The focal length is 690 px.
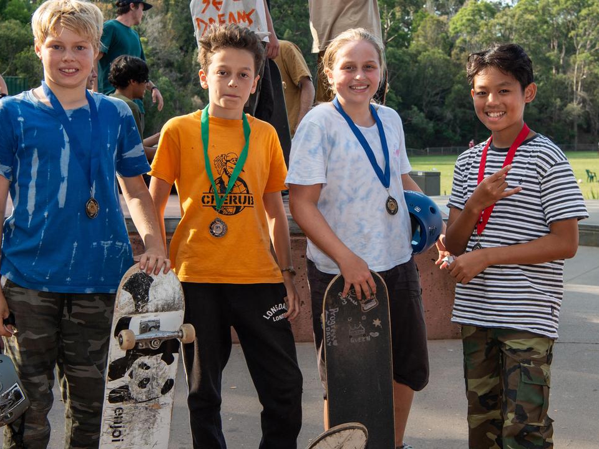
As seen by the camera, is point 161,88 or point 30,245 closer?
point 30,245

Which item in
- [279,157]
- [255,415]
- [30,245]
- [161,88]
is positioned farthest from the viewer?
[161,88]

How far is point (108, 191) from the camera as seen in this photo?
255 centimetres

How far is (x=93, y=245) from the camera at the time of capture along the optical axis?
2507 mm

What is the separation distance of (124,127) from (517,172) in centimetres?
153

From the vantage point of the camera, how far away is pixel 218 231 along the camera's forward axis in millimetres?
2768

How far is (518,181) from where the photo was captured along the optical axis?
8.84 ft

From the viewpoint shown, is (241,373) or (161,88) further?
(161,88)

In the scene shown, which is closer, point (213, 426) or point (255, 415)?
point (213, 426)

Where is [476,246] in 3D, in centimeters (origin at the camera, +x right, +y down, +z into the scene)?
(71, 9, 279)

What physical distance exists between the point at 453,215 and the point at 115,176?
142cm

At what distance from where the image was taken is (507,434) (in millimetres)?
2567

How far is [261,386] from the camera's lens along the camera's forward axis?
2.82m

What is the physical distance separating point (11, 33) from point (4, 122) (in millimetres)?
39101

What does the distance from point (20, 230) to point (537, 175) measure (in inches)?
75.8

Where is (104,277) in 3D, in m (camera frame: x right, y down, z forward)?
(-0.71, 0.19, 2.52)

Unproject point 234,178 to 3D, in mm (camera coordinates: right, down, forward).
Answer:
(-260, -187, 2788)

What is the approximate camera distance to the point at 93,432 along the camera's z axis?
8.44 feet

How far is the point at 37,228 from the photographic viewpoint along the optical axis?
8.01 feet

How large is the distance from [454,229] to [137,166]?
1.29 metres

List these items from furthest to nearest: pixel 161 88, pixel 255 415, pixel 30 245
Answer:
pixel 161 88 > pixel 255 415 > pixel 30 245

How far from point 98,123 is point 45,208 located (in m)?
0.37

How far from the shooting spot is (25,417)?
2480 mm
